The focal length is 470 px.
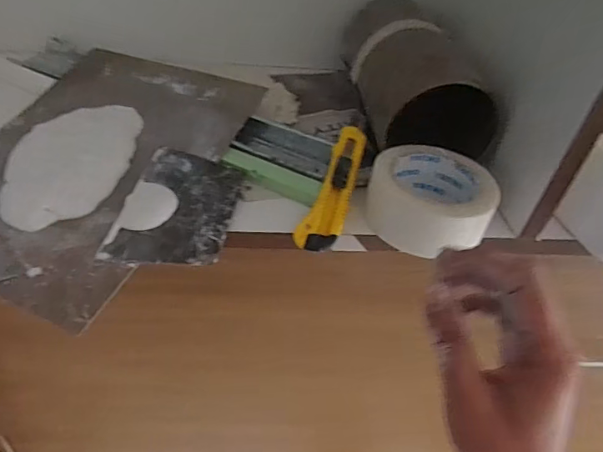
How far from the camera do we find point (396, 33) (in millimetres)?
525

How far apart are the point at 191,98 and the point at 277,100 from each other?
0.11 m

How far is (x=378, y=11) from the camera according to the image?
0.60 m

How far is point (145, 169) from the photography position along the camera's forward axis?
1.468 ft

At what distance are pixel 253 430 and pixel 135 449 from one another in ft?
0.86

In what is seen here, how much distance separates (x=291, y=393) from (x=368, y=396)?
6.64 inches

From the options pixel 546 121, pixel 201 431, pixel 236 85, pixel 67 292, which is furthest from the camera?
pixel 201 431

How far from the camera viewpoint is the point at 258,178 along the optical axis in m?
0.46

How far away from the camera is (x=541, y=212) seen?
1.419 feet

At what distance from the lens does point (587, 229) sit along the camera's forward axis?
1.459 feet

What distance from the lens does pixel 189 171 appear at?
1.474 ft

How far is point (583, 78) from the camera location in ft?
1.24

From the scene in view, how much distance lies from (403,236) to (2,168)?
0.38 metres

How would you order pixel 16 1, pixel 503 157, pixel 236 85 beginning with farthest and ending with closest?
pixel 16 1
pixel 236 85
pixel 503 157

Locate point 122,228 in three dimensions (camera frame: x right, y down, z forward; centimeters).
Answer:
(-15.3, 0.2, 39.4)

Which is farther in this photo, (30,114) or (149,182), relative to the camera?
(30,114)

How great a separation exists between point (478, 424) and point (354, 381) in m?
0.71

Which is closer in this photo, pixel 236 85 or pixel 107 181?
pixel 107 181

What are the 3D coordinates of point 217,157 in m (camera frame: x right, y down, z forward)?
(-0.084, -0.069, 0.465)

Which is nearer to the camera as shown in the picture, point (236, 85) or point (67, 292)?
point (67, 292)

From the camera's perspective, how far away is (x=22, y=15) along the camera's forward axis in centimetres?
65.5

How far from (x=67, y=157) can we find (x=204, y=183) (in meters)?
0.14

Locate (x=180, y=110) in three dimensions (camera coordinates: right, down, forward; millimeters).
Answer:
(-133, -127, 510)
